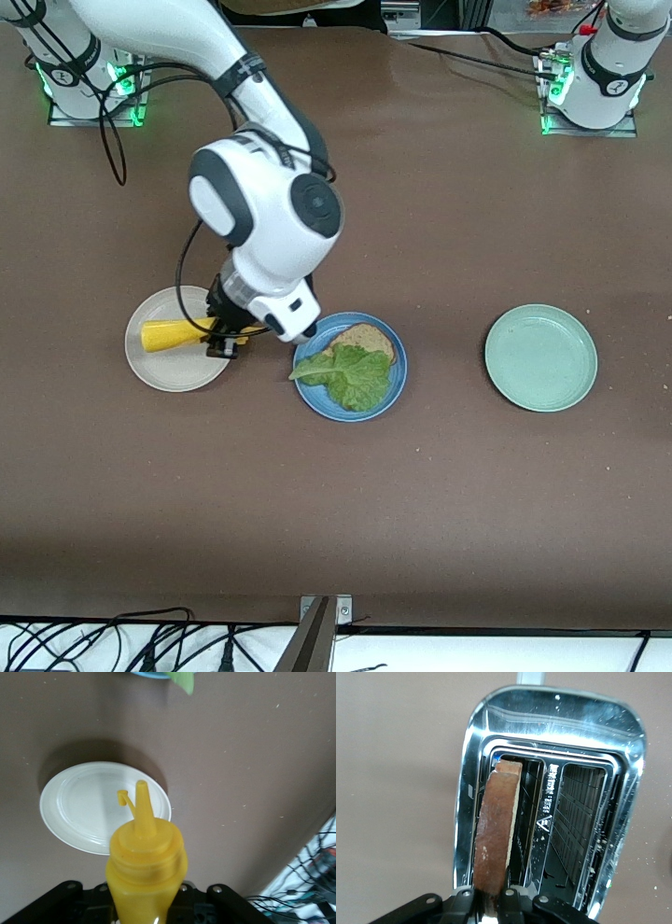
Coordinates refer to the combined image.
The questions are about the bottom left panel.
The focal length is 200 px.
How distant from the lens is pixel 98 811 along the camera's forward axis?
339mm

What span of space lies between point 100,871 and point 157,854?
1.316 feet

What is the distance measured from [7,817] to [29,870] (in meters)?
0.153

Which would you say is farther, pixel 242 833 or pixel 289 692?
pixel 242 833

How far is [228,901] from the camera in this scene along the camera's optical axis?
0.108 metres

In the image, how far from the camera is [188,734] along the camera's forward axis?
281 millimetres

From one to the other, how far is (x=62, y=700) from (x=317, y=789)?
0.432 meters

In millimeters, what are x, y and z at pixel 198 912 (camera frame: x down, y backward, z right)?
(64, -113, 16)

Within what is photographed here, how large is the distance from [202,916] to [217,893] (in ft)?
0.048

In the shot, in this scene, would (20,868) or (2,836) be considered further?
(20,868)

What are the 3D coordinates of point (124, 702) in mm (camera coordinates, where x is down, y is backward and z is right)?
(-118, -247, -55)

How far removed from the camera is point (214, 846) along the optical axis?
17.43 inches

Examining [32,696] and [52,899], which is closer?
[52,899]

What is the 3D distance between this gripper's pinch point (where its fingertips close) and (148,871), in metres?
0.068

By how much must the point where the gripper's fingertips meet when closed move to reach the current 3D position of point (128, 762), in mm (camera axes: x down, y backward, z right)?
(-113, -132, -49)

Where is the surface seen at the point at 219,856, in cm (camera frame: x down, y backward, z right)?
(13.1, -46.5, 11.6)

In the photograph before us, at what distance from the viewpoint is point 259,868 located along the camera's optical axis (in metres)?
0.521

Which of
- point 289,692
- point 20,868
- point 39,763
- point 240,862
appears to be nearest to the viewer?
point 289,692

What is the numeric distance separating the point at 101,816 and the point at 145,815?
0.865ft

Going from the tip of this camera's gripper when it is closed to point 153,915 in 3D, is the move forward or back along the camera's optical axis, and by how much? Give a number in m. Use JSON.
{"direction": "back", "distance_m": 0.061}

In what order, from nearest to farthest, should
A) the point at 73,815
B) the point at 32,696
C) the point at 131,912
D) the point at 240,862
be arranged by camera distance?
1. the point at 131,912
2. the point at 32,696
3. the point at 73,815
4. the point at 240,862

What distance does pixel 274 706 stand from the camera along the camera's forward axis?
26.9 centimetres

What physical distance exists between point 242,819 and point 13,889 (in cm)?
53.0

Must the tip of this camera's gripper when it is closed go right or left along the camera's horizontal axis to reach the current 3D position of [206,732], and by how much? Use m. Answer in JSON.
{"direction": "right", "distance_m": 0.062}

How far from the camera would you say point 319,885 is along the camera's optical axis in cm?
52.0

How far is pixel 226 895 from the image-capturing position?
114mm

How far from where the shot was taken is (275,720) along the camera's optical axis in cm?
28.2
